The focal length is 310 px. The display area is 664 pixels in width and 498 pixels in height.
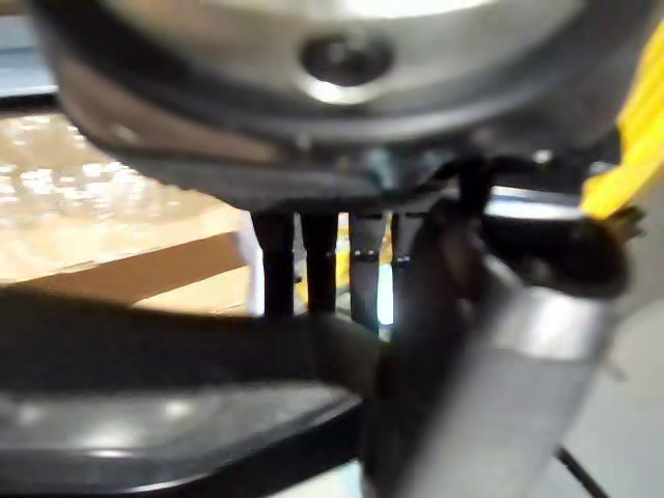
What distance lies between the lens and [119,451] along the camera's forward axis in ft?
0.226

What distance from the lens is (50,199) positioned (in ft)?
0.797

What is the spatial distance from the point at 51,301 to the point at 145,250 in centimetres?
29.4

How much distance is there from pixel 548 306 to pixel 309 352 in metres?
0.050

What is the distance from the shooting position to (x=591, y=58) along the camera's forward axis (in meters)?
0.037

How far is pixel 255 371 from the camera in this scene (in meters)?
0.067

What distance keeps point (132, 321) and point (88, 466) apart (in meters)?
0.036

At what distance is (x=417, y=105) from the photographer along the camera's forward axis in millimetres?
41

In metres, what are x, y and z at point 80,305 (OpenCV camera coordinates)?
(-0.054, 0.008, 0.062)

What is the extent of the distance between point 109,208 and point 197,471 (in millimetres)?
278

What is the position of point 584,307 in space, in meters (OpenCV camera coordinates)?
(0.028, 0.005, 0.037)

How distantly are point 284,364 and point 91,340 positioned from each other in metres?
0.038

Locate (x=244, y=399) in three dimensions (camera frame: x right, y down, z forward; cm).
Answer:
(-2.4, 3.0, 7.0)

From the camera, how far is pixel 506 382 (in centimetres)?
4.2

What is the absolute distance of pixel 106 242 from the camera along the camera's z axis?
0.950ft

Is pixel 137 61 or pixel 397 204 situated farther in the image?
pixel 397 204

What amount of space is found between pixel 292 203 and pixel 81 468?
0.248 feet

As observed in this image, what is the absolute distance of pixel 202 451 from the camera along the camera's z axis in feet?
0.252

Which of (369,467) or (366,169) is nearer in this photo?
(366,169)

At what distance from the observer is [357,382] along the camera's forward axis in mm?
73

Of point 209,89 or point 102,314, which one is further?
point 102,314
